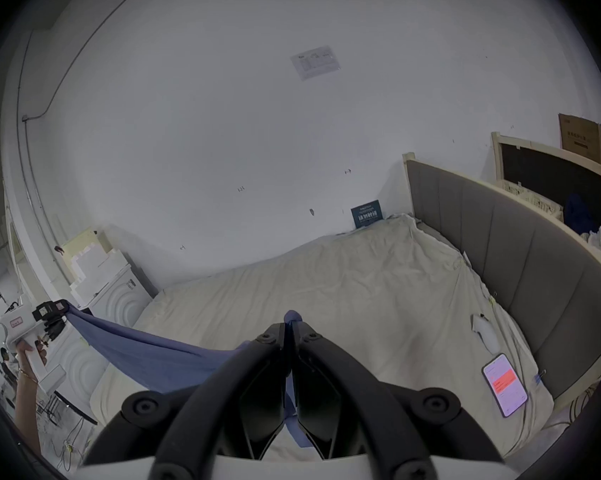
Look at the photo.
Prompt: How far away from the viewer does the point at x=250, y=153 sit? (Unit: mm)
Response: approx. 1022 mm

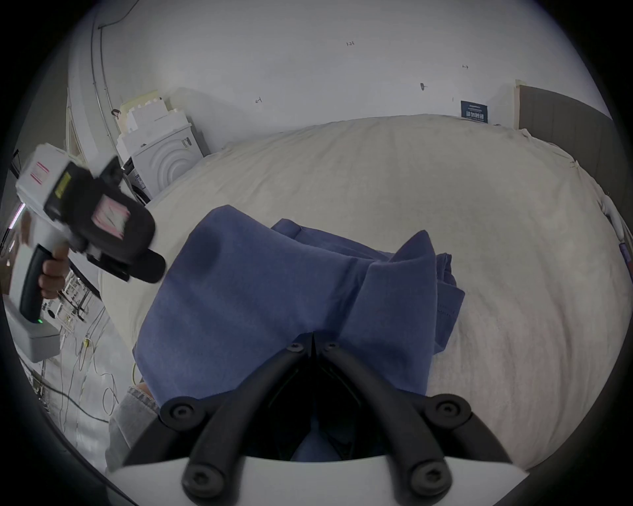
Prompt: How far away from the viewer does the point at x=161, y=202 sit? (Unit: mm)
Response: approx. 571 mm

